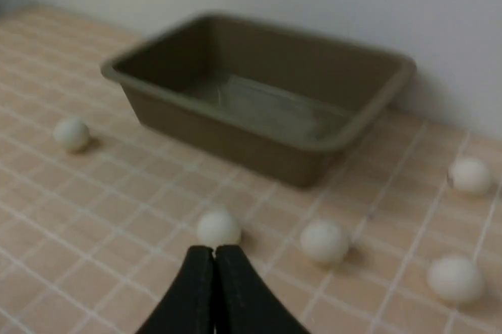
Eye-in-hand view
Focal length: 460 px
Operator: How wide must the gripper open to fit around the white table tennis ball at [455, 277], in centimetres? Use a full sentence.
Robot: A gripper closing on the white table tennis ball at [455, 277] needs an opening of about 3.7 centimeters.
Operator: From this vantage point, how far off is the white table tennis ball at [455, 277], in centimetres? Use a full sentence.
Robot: In this image, the depth of the white table tennis ball at [455, 277] is roughly 34.6 centimeters.
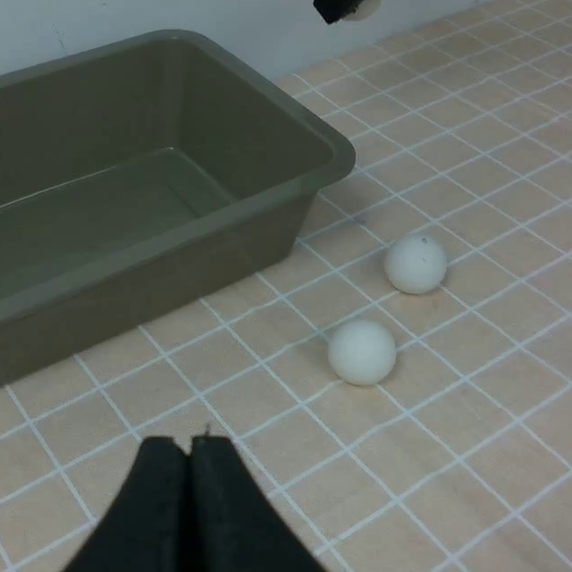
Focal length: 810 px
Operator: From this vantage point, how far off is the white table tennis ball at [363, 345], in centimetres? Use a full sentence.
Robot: In this image, the depth of the white table tennis ball at [363, 345] is roughly 48.4 centimeters.
